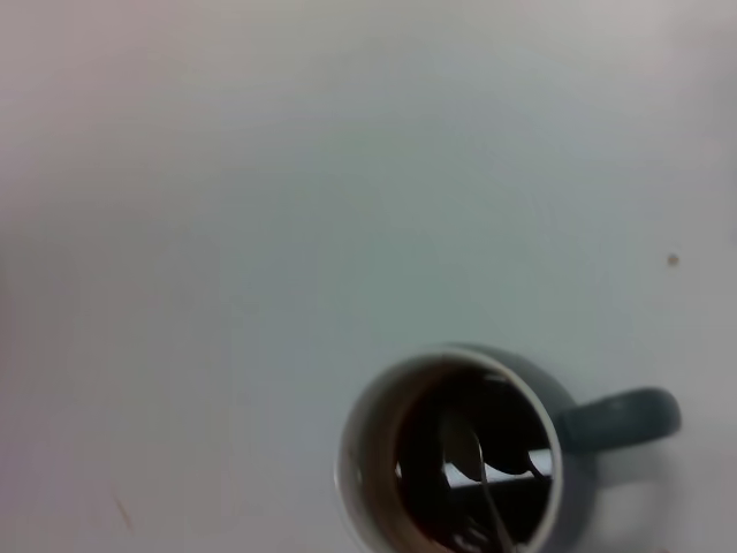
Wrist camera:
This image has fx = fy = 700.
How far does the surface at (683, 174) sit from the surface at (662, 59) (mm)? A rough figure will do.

About 58 mm.

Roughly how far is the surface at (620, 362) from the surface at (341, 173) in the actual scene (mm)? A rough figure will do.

Roughly 169 mm.

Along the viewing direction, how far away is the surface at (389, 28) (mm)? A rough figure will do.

Its depth is about 385 mm.

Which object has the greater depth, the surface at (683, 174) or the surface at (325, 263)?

It's the surface at (325, 263).

